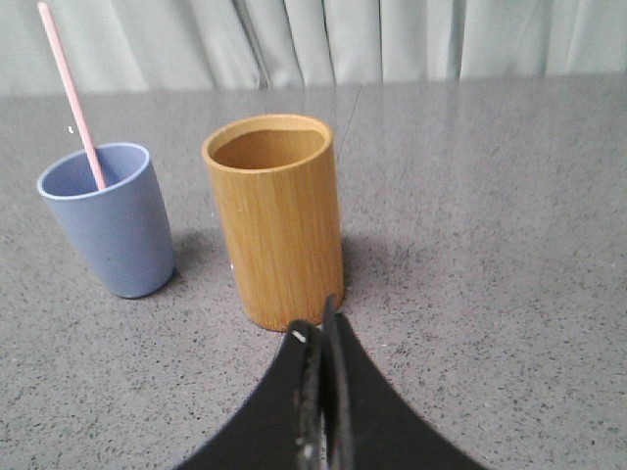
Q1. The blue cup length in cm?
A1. 12.1 cm.

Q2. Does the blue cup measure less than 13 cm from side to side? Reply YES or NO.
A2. YES.

